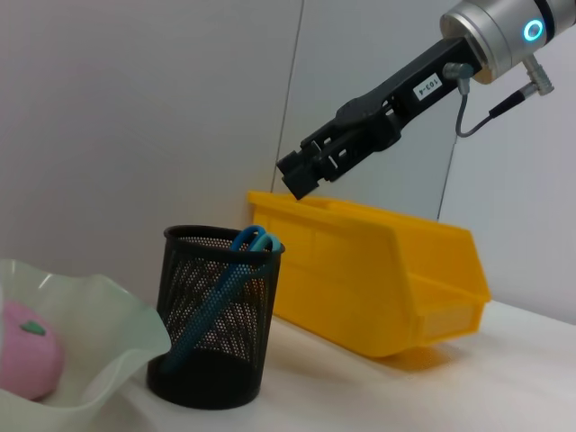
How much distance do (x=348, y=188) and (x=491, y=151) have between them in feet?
0.92

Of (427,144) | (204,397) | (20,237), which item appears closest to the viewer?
(204,397)

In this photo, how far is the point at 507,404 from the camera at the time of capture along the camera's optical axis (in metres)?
0.44

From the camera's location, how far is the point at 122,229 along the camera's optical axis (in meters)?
0.47

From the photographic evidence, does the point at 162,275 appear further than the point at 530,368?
No

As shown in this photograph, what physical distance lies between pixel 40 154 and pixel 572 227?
2.243 ft

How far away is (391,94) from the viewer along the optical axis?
1.243 feet

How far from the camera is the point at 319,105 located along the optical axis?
0.63m

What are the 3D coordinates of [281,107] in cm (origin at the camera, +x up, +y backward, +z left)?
(11.8, -58.2, 0.1)

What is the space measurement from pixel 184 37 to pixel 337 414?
0.33 m

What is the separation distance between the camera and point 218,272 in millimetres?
337

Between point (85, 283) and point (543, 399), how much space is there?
378 mm

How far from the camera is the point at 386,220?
59.8cm

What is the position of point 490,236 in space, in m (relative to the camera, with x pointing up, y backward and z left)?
(-0.027, -0.839, -0.316)

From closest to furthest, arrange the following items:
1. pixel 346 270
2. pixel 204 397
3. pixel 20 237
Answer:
pixel 204 397
pixel 20 237
pixel 346 270

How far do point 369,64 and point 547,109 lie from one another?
0.30 metres

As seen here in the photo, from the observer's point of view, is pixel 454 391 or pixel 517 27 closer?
pixel 517 27

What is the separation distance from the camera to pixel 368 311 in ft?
1.55

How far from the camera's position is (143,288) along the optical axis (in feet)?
1.65

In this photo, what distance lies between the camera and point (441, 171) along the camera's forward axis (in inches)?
34.42

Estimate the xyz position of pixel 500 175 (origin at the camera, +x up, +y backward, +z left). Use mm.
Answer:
(64, -831, -329)

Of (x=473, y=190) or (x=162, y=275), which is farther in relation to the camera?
(x=473, y=190)

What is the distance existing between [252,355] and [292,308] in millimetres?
179
